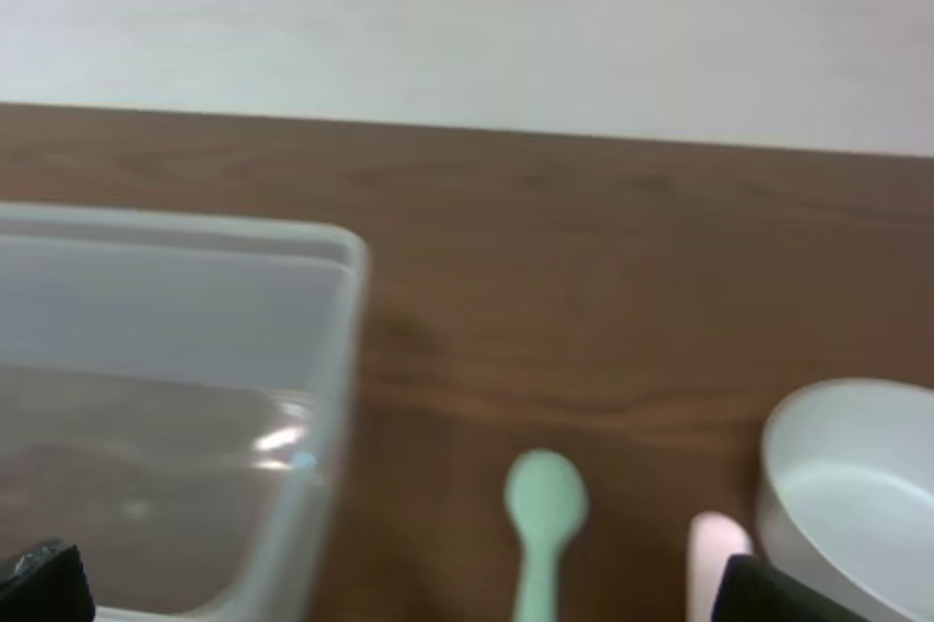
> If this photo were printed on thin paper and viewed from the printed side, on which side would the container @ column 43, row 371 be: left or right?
Left
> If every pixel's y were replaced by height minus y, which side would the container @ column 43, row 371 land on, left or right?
Left
